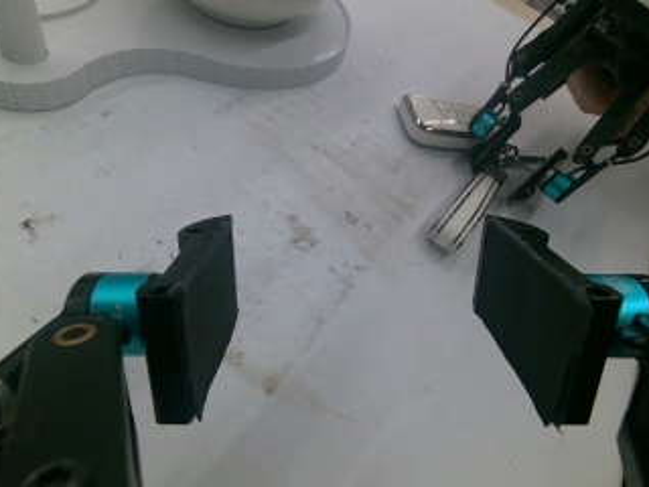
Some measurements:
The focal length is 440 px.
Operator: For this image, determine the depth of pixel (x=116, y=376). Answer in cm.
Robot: 6.0
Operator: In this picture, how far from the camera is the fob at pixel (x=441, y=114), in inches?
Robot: 11.5
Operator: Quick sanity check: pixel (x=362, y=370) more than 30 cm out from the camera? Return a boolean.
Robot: False
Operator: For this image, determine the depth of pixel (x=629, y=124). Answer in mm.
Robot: 242
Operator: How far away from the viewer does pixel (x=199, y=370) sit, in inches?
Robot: 3.3
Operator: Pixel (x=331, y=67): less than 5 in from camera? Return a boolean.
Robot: False
